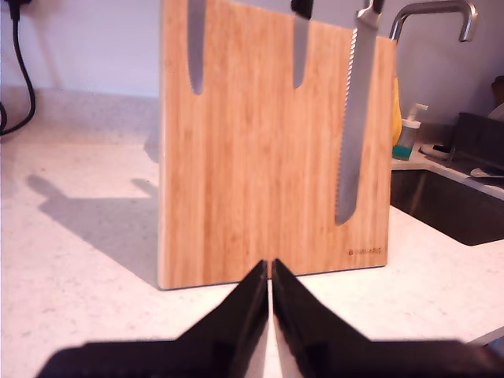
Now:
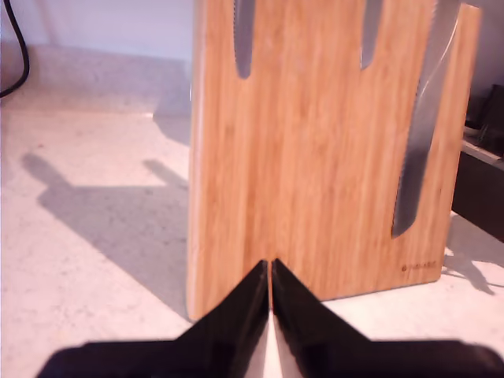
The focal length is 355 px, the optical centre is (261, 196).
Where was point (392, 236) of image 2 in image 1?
[336, 224]
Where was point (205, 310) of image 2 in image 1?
[172, 281]
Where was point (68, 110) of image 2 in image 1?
[69, 143]
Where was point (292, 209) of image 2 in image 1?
[244, 198]
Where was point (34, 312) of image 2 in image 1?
[31, 281]
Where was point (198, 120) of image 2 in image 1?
[163, 126]
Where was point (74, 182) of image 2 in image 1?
[70, 195]
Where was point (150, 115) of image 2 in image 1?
[141, 145]
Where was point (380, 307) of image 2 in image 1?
[328, 284]
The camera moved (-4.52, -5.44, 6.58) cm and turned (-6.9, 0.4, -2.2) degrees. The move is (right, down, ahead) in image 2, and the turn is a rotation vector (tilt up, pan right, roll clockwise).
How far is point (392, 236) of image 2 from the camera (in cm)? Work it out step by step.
Match in image 1: (336, 224)
Lens distortion: small
With the camera's turn undone = (336, 224) rotated by (6.9, -0.4, 2.2) degrees = (333, 184)
Disparity in x = 333 - 392 = -59 px
Pixels from centre = 333 - 261 = 72 px
Depth = (focal length * move right - pixels from centre * move ahead) / disparity = (355 * (-4.52) - 72 * 6.58) / (-59) = (-1604.6 - 473.76) / (-59) = -2078.36 / (-59) = 35.2 cm
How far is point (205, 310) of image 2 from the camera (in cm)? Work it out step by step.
Match in image 1: (172, 281)
Lens distortion: small
With the camera's turn undone = (172, 281) rotated by (6.9, -0.4, 2.2) degrees = (169, 234)
Disparity in y = 234 - 310 = -76 px
Pixels from centre = 234 - 196 = 38 px
Depth = (focal length * move down - pixels from centre * move ahead) / disparity = (355 * (-5.44) - 38 * 6.58) / (-76) = (-1931.2 - 250.04) / (-76) = -2181.24 / (-76) = 28.7 cm
